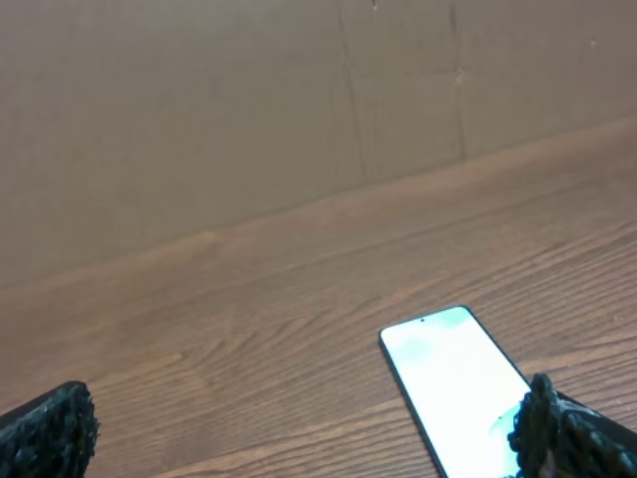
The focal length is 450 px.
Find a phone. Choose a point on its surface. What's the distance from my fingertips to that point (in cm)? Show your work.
Where the fingertips would meet: at (308, 407), depth ≈ 9.5 cm
Phone: at (460, 379), depth ≈ 30.2 cm
Ahead = object depth - fingertip depth = 30.2 - 9.5 = 20.7 cm
Right of the fingertips ≈ 10.0 cm
Down from the fingertips ≈ 5.4 cm
Total distance = √(ahead² + right² + down²) = √(20.7² + 10.0² + 5.4²) = 23.6 cm
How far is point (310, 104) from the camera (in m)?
0.585
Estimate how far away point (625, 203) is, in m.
0.454
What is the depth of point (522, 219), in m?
0.473
